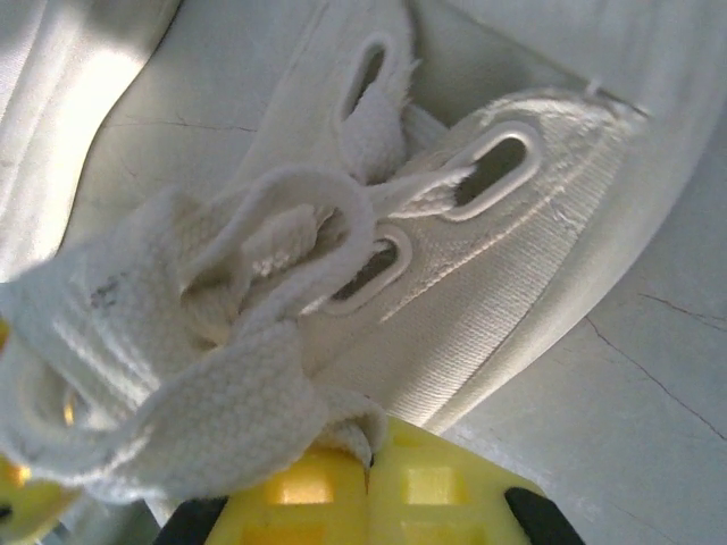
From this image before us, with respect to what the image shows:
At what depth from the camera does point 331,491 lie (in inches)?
2.67

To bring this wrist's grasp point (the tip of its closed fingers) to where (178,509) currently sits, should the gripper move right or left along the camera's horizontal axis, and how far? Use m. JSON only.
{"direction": "left", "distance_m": 0.026}

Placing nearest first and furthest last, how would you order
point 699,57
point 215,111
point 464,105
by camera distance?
point 699,57
point 464,105
point 215,111

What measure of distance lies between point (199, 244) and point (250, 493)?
4.2 cm

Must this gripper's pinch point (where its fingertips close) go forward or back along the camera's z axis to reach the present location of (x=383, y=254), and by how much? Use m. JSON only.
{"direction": "forward", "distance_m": 0.032}

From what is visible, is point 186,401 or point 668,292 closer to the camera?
point 186,401

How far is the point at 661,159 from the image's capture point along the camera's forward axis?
0.369 feet

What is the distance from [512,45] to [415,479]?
0.118 m

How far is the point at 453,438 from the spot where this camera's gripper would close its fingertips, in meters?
0.067

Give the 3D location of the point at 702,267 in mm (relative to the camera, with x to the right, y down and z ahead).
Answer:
(88, -2, 113)

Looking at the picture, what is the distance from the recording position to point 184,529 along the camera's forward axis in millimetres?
55

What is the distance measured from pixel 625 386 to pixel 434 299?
2.32 inches

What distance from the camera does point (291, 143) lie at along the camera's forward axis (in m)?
0.162

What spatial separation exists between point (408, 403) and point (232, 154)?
11.8 cm

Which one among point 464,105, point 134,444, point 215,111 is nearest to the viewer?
point 134,444

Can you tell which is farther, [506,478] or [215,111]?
[215,111]

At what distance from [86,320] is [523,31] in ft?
0.425

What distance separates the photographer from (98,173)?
21.8 cm

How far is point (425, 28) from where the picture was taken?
0.138 meters

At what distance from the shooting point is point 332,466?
0.071m

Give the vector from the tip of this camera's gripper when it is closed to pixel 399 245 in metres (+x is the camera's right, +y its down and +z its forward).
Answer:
(0.010, -0.043, 0.029)

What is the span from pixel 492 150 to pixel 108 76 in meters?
0.164

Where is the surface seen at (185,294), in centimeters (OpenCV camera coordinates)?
(-2.9, 0.3, 7.6)

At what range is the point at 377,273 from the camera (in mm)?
126

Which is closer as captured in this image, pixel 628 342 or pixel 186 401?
pixel 186 401

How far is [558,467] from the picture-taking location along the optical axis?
135 mm

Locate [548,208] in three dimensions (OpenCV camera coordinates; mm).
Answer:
(50, -17, 116)
